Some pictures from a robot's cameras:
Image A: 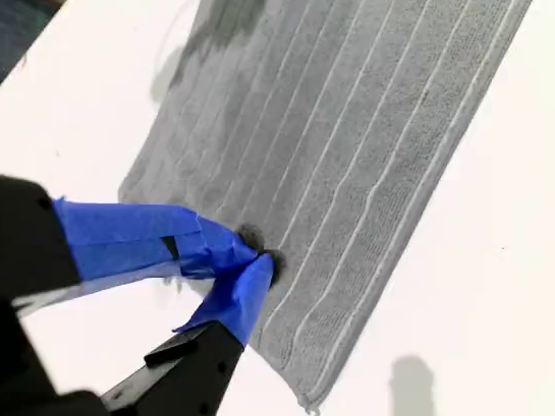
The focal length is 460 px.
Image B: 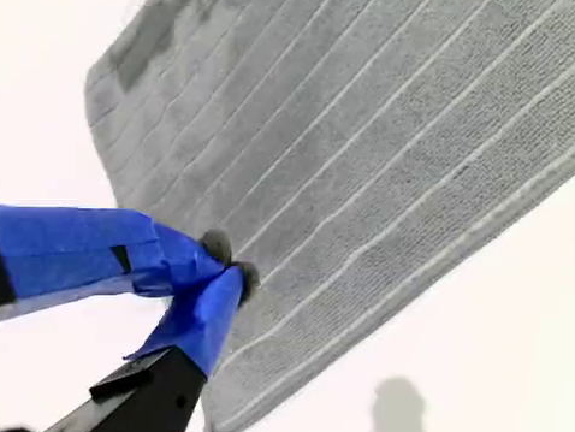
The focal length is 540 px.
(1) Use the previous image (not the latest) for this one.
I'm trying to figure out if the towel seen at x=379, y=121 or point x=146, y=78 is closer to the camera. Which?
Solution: The towel seen at x=379, y=121
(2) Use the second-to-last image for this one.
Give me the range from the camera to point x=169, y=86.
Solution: 0.431 m
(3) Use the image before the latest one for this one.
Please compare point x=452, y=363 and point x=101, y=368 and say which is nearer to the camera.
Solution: Point x=452, y=363
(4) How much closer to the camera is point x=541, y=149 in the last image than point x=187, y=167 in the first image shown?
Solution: 0.171 m
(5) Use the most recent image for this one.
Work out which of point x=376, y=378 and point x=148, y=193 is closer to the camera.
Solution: Point x=376, y=378
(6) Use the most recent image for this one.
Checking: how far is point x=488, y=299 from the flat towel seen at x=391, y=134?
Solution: 0.086 m
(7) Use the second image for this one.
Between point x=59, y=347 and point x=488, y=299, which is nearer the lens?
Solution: Point x=488, y=299
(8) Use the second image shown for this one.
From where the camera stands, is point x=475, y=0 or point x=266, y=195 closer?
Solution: Point x=475, y=0
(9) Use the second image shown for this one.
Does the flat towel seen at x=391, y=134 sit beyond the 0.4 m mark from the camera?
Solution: No
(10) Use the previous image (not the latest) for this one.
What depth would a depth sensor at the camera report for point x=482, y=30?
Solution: 0.234 m
